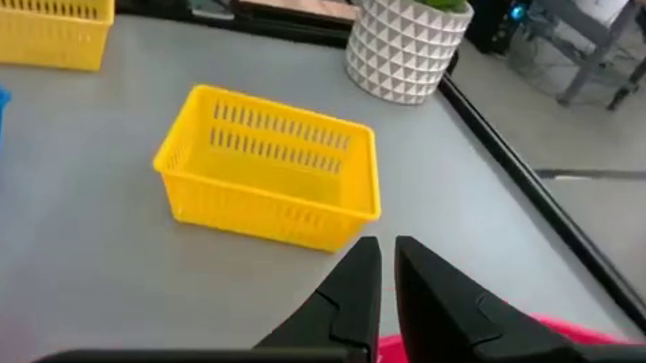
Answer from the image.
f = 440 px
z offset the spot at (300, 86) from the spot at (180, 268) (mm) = 215
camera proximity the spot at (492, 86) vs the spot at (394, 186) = spot at (394, 186)
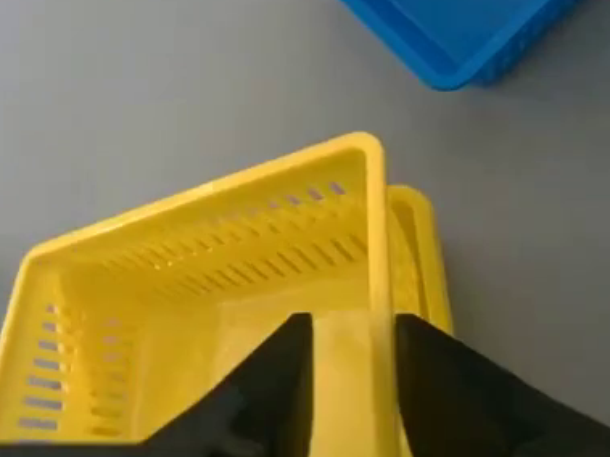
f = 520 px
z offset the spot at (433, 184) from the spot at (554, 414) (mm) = 161
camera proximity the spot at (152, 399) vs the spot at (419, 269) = spot at (419, 269)
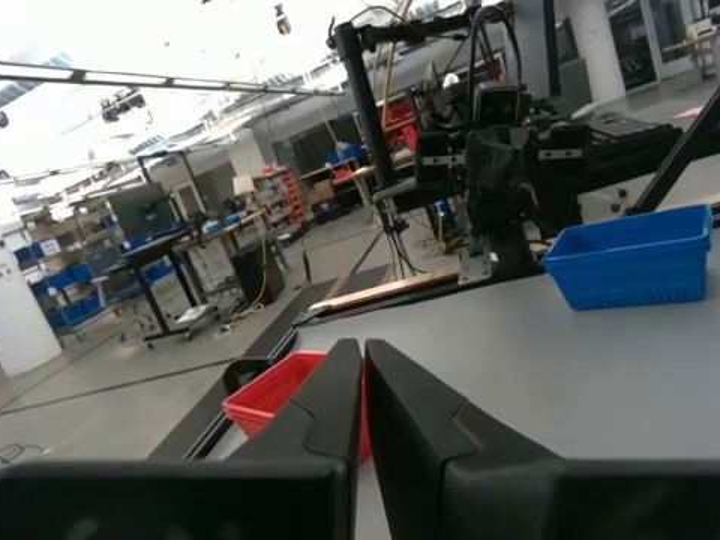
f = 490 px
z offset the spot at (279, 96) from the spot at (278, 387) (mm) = 3916
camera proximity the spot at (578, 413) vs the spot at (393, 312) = spot at (578, 413)
